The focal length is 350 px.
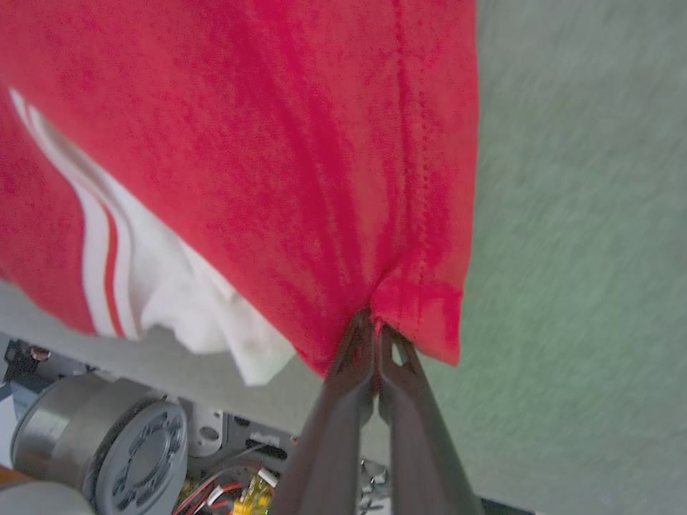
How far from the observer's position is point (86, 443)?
0.319 meters

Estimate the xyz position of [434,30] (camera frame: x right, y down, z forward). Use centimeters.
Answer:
(2.0, -5.1, 7.8)

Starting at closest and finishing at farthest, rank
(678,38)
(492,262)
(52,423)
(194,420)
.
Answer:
(678,38)
(492,262)
(52,423)
(194,420)

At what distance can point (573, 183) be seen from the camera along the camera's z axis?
0.289ft

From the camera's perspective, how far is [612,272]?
0.096 m

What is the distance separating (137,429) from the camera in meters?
0.349

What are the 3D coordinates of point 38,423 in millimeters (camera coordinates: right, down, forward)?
(-273, 149, 326)

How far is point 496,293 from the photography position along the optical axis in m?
0.108

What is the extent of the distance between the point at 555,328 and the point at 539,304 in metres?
0.010

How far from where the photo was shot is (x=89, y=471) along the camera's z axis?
31.4 centimetres

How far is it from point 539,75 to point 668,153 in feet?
0.119

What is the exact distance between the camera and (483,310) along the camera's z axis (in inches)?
4.40

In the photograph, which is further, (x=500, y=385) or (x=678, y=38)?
(x=500, y=385)

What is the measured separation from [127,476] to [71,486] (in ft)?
0.173

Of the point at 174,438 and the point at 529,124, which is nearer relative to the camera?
the point at 529,124

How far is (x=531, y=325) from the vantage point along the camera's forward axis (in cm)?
11.0

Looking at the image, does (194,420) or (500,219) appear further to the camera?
(194,420)

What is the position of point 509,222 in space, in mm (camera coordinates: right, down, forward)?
(47, -10, 97)

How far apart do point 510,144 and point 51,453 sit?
0.422 meters

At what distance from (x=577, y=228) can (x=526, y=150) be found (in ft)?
0.091

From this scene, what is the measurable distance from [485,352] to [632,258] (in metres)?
0.052

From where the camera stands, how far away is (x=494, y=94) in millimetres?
82

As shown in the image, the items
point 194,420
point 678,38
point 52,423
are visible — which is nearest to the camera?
point 678,38
